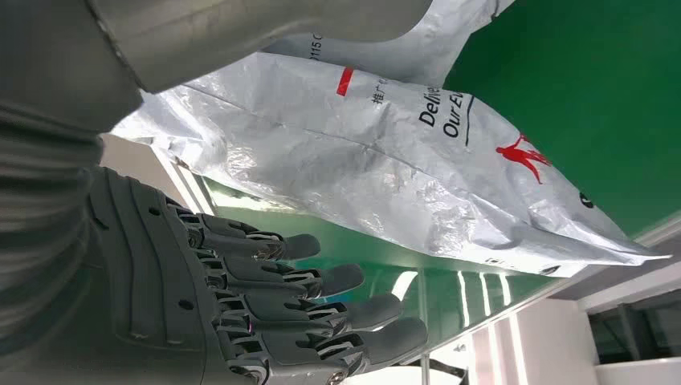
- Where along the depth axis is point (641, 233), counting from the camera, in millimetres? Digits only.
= 617
